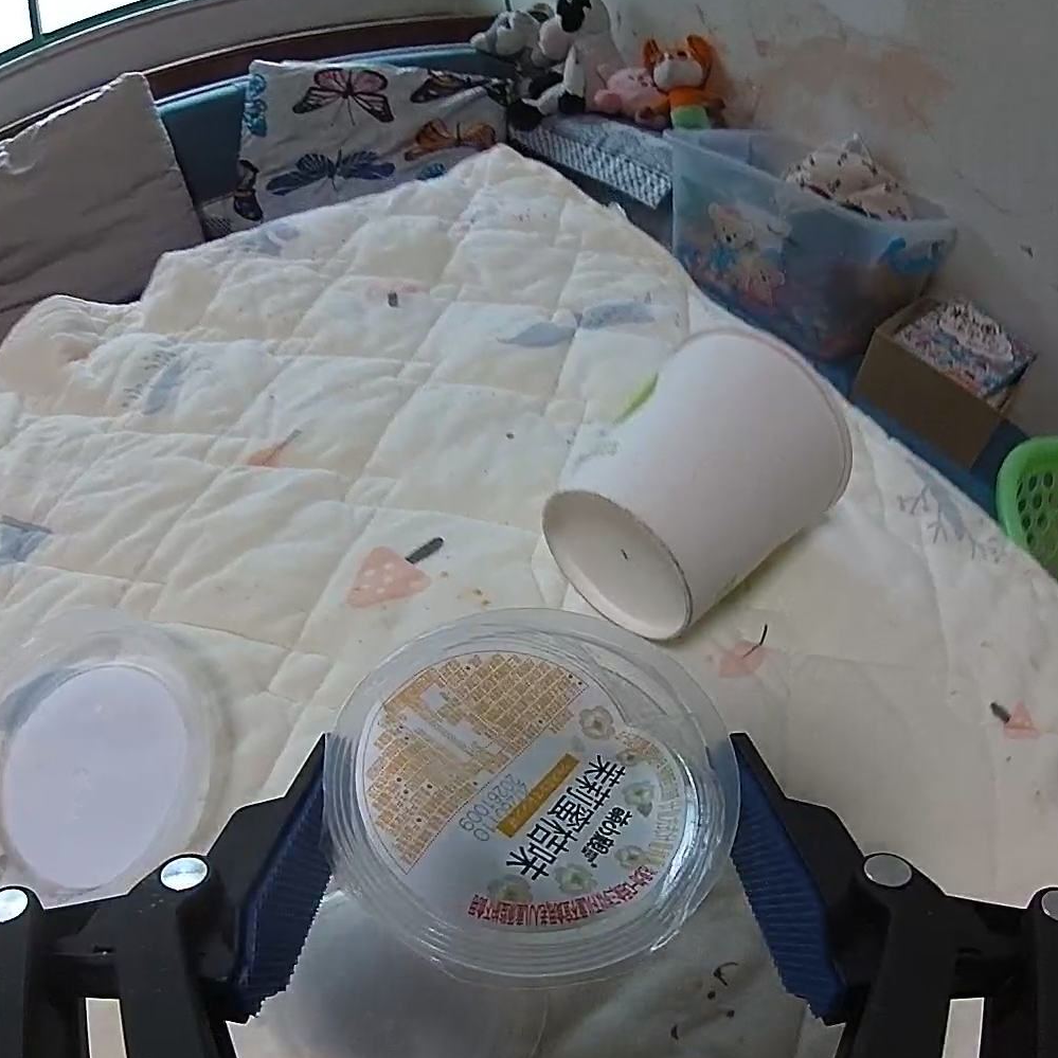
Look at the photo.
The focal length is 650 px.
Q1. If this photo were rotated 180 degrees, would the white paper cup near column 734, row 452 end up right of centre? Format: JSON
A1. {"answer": "no"}

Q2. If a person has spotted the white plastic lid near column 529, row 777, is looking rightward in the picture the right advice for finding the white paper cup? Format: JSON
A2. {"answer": "yes"}

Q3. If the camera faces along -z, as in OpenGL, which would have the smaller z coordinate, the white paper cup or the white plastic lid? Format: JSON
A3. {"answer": "the white paper cup"}

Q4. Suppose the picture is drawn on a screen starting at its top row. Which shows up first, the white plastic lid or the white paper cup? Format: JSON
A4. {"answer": "the white paper cup"}

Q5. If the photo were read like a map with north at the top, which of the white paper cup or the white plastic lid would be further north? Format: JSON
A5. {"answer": "the white paper cup"}

